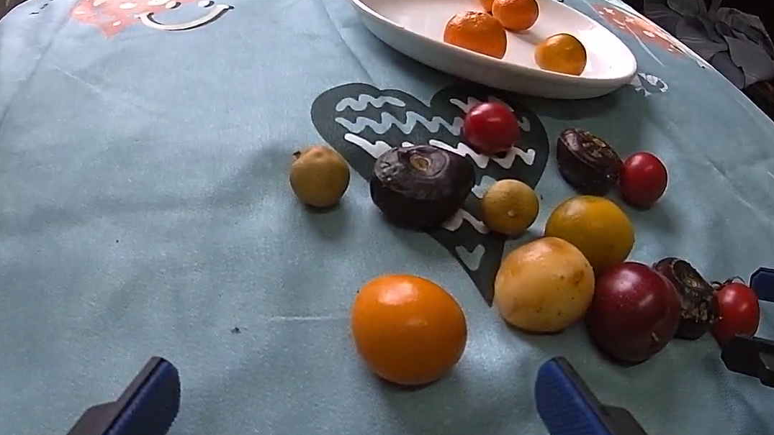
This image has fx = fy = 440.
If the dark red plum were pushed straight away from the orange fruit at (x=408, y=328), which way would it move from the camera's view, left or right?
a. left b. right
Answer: b.
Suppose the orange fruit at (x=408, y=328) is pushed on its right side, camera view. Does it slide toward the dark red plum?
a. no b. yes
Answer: a.
